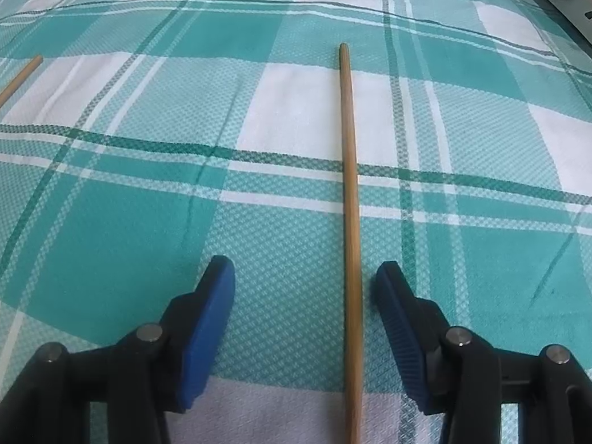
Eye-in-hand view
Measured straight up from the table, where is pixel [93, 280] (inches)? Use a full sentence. Pixel [93, 280] is 0 inches above the table.
